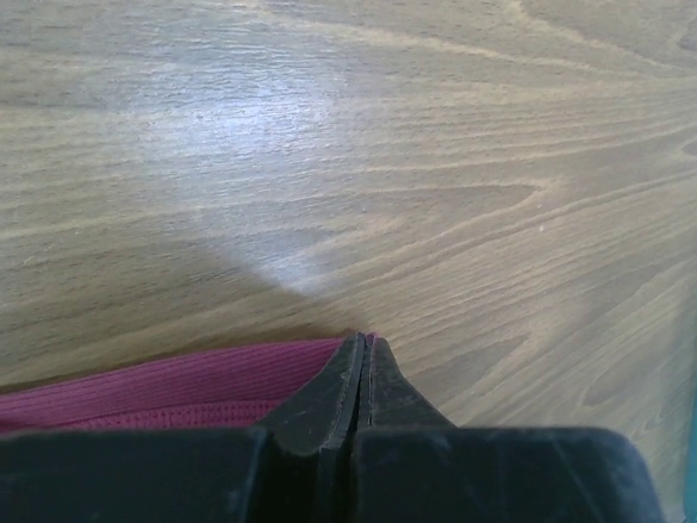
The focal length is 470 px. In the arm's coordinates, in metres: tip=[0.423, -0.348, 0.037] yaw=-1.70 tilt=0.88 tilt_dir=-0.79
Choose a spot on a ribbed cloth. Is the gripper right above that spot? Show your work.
Ribbed cloth: at (221, 387)
Going straight down, the gripper lands at: (338, 330)
Error right in the picture ~ -0.043 m
Error up in the picture ~ -0.009 m
Picture right, in the arm's axes = (cos(yaw), sin(yaw)) = (cos(-1.70), sin(-1.70)) = (-0.129, -0.992)
Picture up, in the arm's axes = (-sin(yaw), cos(yaw)) = (0.992, -0.129)
Move = error right * picture right + error up * picture up = -0.043 * (-0.129, -0.992) + (-0.009) * (0.992, -0.129) = (-0.003, 0.044) m
New position = tip + move = (0.423, -0.348) + (-0.003, 0.044) = (0.420, -0.304) m
Length of the move = sqrt((-0.003)**2 + 0.044**2) = 0.044 m
Lined up (within 0.02 m)? 0.044 >= 0.02, so no
